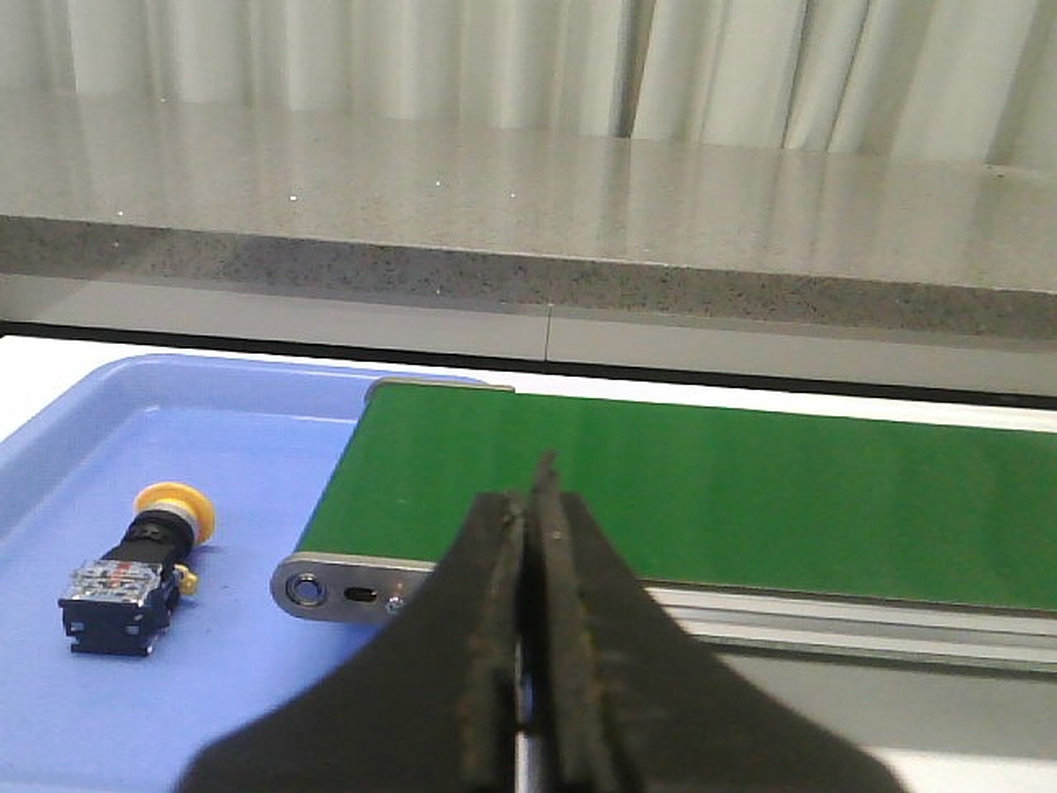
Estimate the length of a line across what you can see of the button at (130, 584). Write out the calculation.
True size: about 8.4 cm
Edge pixels: (84, 651), (197, 490)
Apparent size = sqrt((197 - 84)^2 + (651 - 490)^2) = 197 px
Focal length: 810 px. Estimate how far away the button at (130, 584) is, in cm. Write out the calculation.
Distance = focal length * true size / apparent size = 810 * 8.4 / 197 = 34.5 cm
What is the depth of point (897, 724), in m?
0.342
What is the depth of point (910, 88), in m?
1.167
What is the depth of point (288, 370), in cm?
53.2
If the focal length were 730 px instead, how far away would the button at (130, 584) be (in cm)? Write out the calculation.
Distance = focal length * true size / apparent size = 730 * 8.4 / 197 = 31.1 cm
